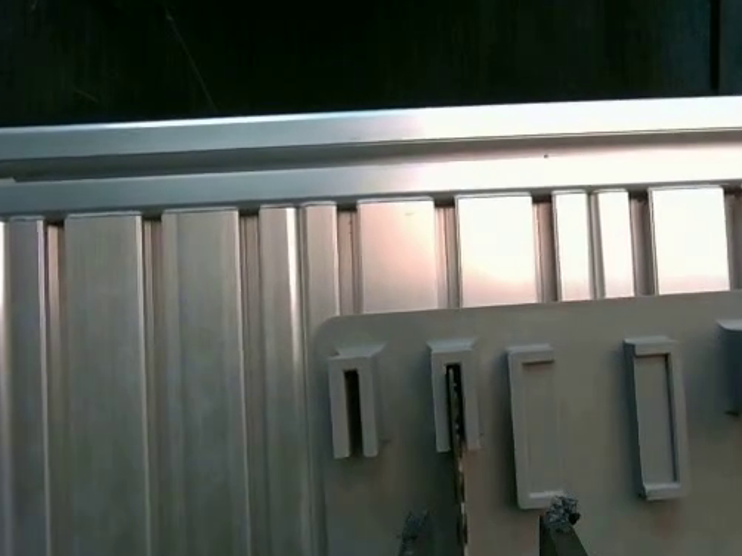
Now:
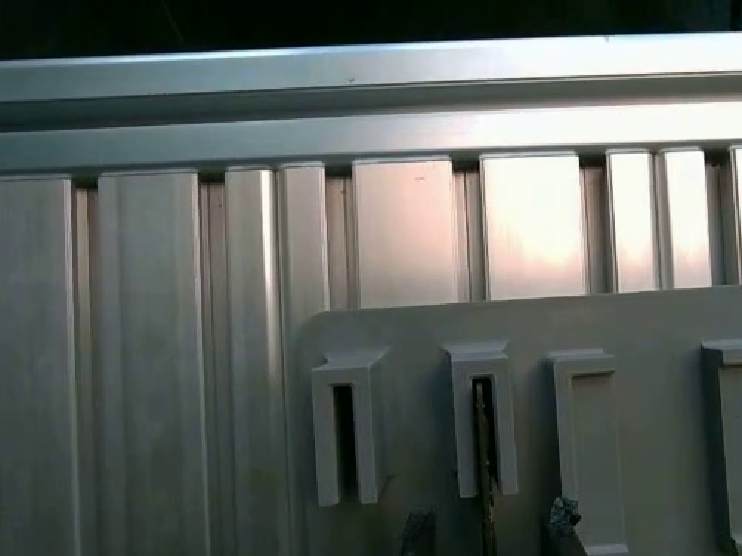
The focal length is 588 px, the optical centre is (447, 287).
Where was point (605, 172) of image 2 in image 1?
[552, 208]
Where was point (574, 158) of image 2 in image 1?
[527, 198]
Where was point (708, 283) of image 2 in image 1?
[631, 293]
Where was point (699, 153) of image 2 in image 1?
[625, 193]
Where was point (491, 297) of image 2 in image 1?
[463, 305]
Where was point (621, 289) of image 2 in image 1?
[564, 297]
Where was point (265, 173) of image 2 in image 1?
[290, 210]
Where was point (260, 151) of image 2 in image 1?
[287, 194]
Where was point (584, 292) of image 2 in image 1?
[536, 299]
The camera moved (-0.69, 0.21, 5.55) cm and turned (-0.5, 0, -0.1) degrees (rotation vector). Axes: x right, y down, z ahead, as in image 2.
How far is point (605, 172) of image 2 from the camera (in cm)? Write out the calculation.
Match in image 1: (552, 208)
Lens distortion: small
With the camera's turn undone = (552, 208) rotated by (0.5, 0, 0.1) degrees = (552, 203)
Parallax in x = 552 - 605 = -53 px
Pixels from centre = 552 - 447 = 105 px
Depth = (focal length × move right - pixels from centre × move ahead) / parallax = (588 × (-0.69) - 105 × 5.55) / (-53) = (-405.72 - 582.75) / (-53) = -988.47 / (-53) = 18.7 cm
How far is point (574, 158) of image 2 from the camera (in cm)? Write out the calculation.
Match in image 1: (527, 198)
Lens distortion: small
With the camera's turn undone = (527, 198) rotated by (0.5, 0, 0.1) degrees = (527, 193)
Parallax in x = 527 - 574 = -47 px
Pixels from centre = 527 - 447 = 80 px
Depth = (focal length × move right - pixels from centre × move ahead) / parallax = (588 × (-0.69) - 80 × 5.55) / (-47) = (-405.72 - 444) / (-47) = -849.72 / (-47) = 18.1 cm
